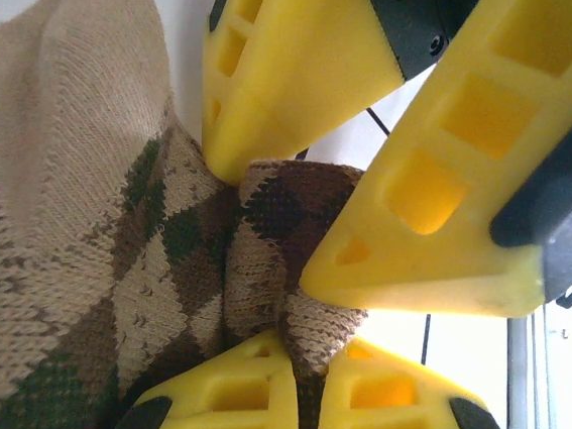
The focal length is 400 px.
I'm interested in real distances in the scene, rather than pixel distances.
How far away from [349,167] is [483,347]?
19.1 cm

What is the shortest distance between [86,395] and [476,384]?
0.203 metres

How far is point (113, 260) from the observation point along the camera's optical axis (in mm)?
74

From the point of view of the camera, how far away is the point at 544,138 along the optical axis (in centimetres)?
4.4

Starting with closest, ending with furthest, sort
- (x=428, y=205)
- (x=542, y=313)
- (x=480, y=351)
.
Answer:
(x=428, y=205), (x=480, y=351), (x=542, y=313)

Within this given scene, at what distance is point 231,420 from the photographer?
5.9cm

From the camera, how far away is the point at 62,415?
64mm

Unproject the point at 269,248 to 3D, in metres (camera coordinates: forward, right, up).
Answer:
(0.087, -0.003, -0.007)

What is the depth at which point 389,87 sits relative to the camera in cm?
11.5

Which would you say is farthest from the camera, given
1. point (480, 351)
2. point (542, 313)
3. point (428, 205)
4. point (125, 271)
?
point (542, 313)

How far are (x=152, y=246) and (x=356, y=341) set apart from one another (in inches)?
1.88

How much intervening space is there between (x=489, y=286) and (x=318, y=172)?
4.1 centimetres

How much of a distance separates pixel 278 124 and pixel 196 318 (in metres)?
0.051

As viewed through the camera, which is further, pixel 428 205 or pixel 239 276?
pixel 239 276

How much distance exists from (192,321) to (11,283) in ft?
0.122

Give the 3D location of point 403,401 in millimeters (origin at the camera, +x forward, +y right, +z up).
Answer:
(66, 19, -31)

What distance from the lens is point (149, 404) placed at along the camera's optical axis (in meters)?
0.063

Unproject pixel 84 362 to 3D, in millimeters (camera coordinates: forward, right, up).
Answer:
(68, -34, -25)

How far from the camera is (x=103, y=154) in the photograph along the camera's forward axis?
0.073 m

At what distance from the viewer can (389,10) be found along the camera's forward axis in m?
0.098

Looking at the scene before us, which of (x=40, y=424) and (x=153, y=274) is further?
(x=153, y=274)

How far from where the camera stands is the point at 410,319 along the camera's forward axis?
17.4 cm

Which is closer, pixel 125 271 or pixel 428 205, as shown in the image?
pixel 428 205
